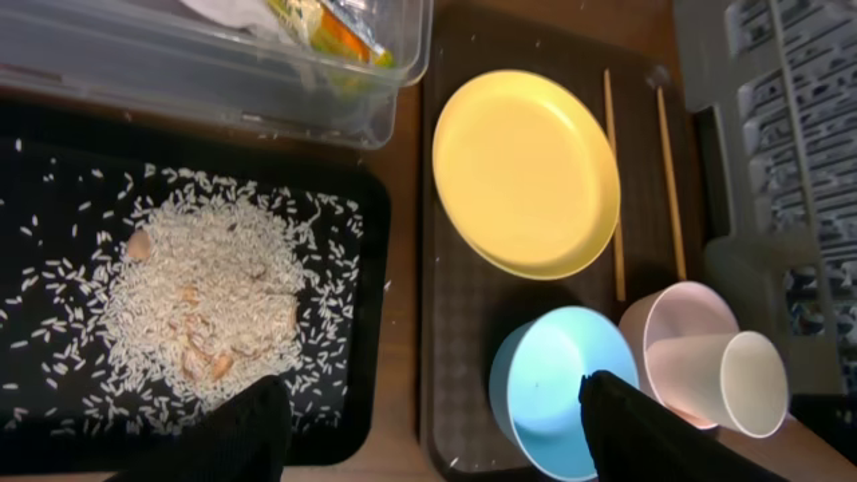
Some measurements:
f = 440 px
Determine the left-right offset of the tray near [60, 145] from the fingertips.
Estimate: 0.228 metres left.
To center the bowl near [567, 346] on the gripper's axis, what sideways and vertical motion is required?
Shift 0.112 metres right and 0.164 metres down.
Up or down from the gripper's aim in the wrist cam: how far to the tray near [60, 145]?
You need 0.009 metres up.
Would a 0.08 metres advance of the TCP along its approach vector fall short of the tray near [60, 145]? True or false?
true
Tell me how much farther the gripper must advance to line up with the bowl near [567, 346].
About 0.215 metres, forward only.
